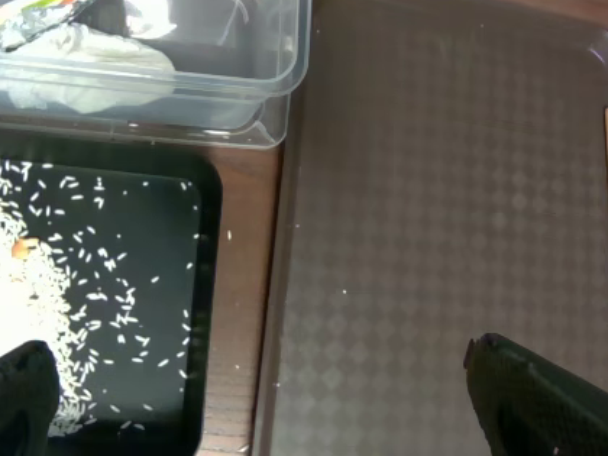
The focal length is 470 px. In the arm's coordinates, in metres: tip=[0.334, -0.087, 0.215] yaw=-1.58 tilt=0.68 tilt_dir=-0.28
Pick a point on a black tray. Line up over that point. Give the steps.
Black tray: at (159, 223)
Where the gripper would land: (186, 311)
Offset right in the image ≈ -0.021 m
Offset up in the image ≈ 0.057 m
Image right, in the arm's axes = (cos(yaw), sin(yaw)) = (cos(-1.58), sin(-1.58)) = (-0.009, -1.000)
Image up, in the arm's axes = (-sin(yaw), cos(yaw)) = (1.000, -0.009)
Move = offset right × image right + offset up × image up = -0.021 × (-0.009, -1.000) + 0.057 × (1.000, -0.009) = (0.057, 0.020) m
Goal = tip + move = (0.334, -0.087) + (0.057, 0.020) = (0.391, -0.067) m
Length of the move = √(0.057² + 0.020²) = 0.060 m
Lined up already (within 0.02 m)? 0.060 ≥ 0.02, so no
